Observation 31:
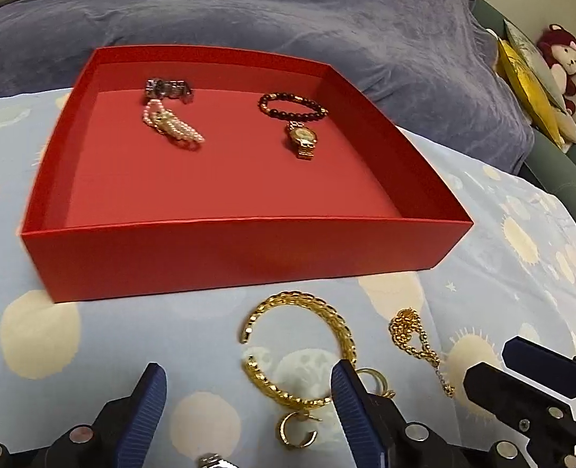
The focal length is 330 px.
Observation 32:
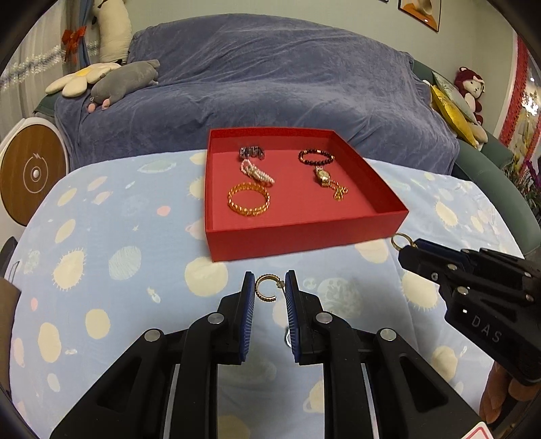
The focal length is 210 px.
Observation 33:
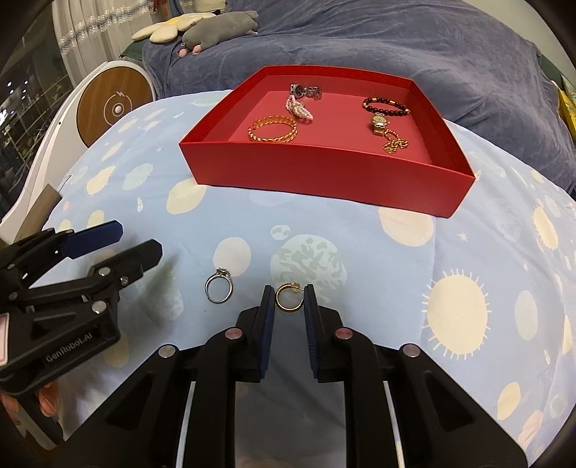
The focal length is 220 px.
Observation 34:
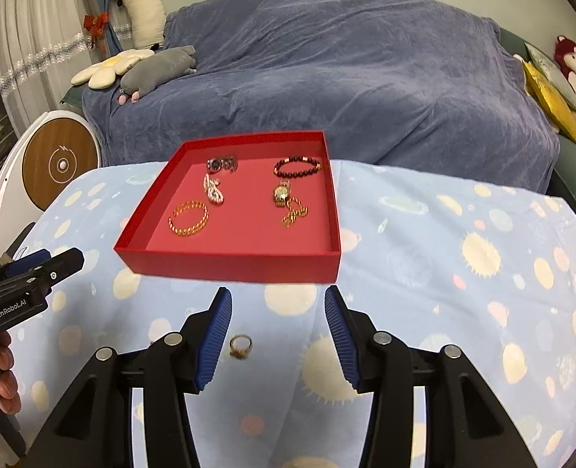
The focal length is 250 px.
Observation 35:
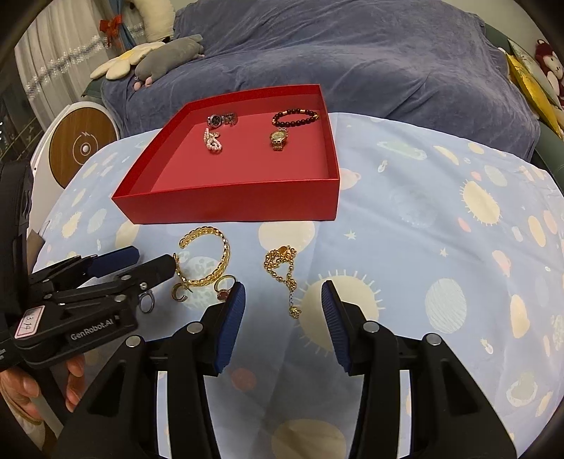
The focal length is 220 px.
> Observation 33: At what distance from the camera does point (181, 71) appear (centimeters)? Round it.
Approximately 75 cm.
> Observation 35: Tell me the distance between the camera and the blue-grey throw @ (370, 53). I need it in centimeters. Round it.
Maybe 60 cm.
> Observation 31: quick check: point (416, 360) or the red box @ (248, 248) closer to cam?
Looks like the red box @ (248, 248).
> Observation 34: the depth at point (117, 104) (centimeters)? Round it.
Roughly 88 cm.
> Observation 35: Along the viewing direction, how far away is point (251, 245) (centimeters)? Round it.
Roughly 19 cm.
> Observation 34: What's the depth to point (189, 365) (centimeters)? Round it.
About 7 cm.
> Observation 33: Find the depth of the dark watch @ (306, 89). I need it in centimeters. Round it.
29 cm, roughly.
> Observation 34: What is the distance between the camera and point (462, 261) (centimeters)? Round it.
Roughly 24 cm.
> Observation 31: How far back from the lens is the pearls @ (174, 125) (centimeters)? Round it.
Approximately 23 cm.
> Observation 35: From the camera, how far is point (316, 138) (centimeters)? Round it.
Roughly 28 cm from the viewpoint.
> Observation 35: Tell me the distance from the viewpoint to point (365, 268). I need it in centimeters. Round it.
Looks like 17 cm.
